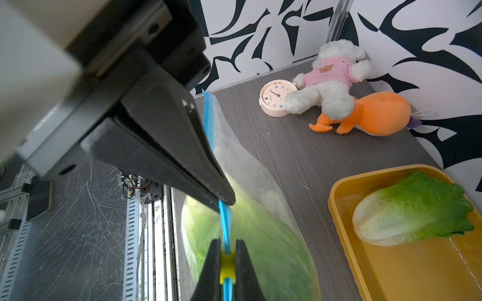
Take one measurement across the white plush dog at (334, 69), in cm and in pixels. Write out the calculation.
True size ≈ 21.7 cm
Endpoints: (318, 106), (347, 40)
Size in the image = √((347 − 318)² + (106 − 40)²) = 72 px
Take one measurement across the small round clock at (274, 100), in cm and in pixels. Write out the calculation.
True size ≈ 13.3 cm
Endpoints: (270, 115), (282, 79)
Size in the image = √((282 − 270)² + (115 − 79)²) = 38 px
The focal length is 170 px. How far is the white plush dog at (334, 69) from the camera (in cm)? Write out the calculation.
Depth = focal length × true size ÷ size in the image = 170 × 21.7 ÷ 72 = 51.2 cm
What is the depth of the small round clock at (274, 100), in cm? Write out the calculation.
Depth = focal length × true size ÷ size in the image = 170 × 13.3 ÷ 38 = 59.5 cm
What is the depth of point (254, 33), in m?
0.60
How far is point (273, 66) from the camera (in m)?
0.72
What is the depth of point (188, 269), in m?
0.42
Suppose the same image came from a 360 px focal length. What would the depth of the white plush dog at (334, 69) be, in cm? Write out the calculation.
Depth = focal length × true size ÷ size in the image = 360 × 21.7 ÷ 72 = 108.5 cm
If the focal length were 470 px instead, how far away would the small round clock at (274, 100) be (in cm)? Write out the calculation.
Depth = focal length × true size ÷ size in the image = 470 × 13.3 ÷ 38 = 164.5 cm
